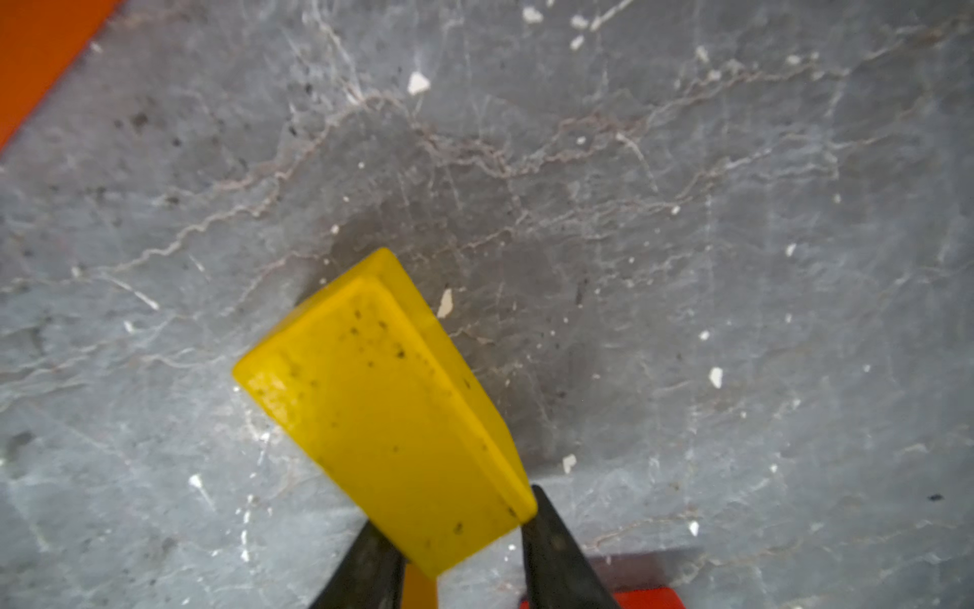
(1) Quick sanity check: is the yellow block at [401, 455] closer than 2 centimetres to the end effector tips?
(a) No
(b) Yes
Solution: a
